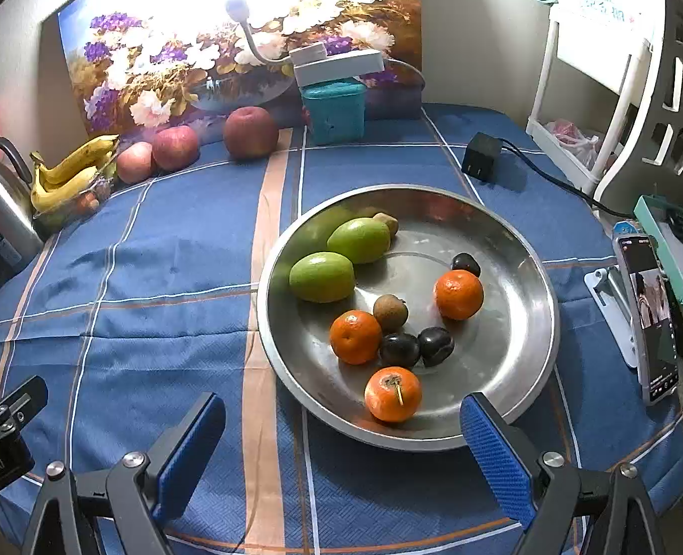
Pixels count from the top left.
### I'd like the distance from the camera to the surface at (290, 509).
approx. 157 millimeters

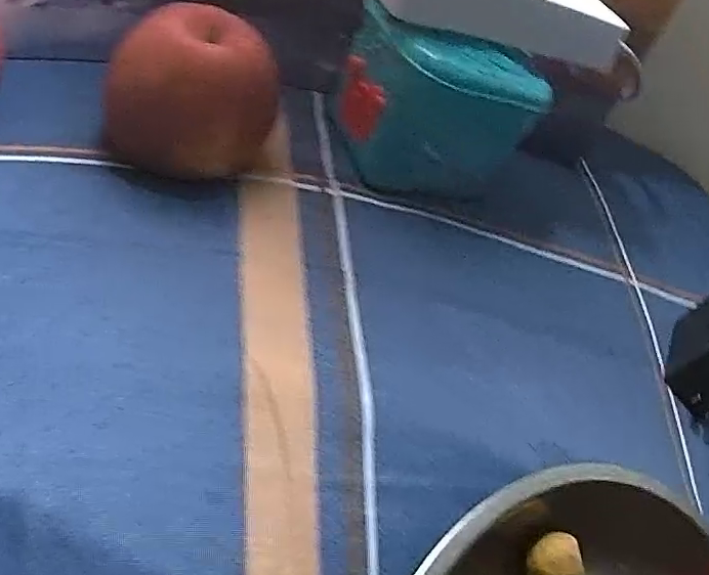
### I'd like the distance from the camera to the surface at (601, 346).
approx. 326 millimeters

